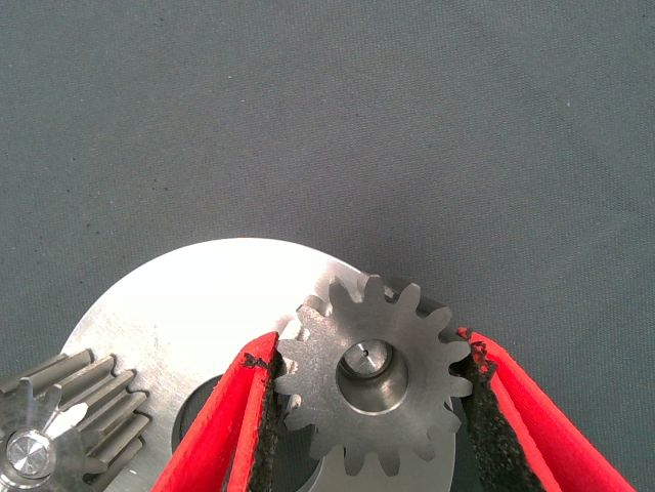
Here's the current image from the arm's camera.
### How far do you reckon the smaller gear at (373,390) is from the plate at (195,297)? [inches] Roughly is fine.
3 inches

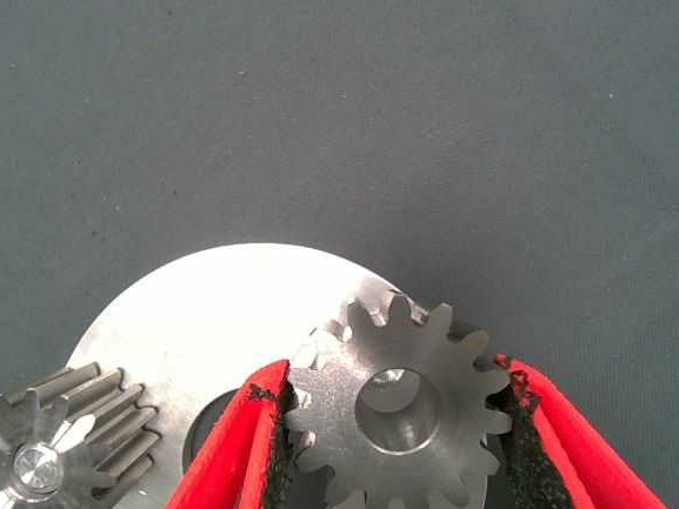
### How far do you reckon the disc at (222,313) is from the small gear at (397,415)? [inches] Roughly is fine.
3 inches

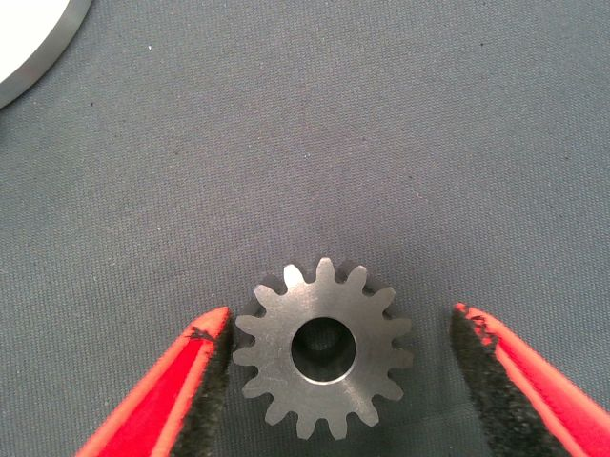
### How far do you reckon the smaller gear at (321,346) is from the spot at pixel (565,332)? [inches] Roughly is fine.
3 inches

